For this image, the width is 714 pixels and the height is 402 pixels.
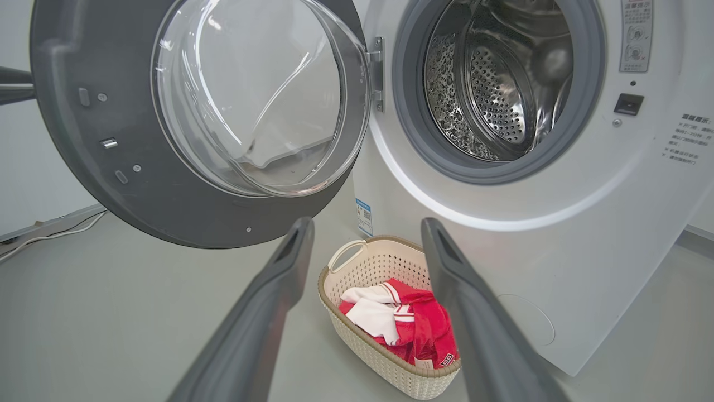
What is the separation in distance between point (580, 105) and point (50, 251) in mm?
1560

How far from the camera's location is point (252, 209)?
15.72 inches

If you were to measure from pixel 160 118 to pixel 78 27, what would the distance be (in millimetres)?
92

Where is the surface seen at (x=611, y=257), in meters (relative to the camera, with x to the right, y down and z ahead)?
(0.336, 0.045, 0.351)

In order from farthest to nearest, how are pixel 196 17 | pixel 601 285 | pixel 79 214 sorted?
pixel 79 214 > pixel 601 285 > pixel 196 17

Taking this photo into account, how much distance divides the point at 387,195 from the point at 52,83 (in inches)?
21.16

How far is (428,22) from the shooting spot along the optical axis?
43.1 cm

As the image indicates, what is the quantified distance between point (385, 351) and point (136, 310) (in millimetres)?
651

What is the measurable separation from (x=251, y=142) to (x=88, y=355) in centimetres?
64.9

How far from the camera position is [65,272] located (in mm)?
851

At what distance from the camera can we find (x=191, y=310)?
26.44 inches

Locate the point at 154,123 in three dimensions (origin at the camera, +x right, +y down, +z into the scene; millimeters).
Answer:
(-210, -105, 283)

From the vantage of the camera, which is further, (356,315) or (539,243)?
(356,315)

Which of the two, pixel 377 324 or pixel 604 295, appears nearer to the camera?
pixel 604 295

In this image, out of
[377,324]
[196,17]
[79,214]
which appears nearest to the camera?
[196,17]

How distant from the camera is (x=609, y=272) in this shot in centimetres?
36.0

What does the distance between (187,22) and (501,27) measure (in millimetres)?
716

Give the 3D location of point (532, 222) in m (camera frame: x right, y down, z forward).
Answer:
(0.271, -0.002, 0.419)

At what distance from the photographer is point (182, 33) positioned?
0.905 feet

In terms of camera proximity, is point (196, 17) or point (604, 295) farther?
point (604, 295)

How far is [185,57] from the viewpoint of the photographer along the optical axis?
28.3cm

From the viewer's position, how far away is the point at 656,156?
27.7cm

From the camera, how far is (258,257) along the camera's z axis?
818 millimetres
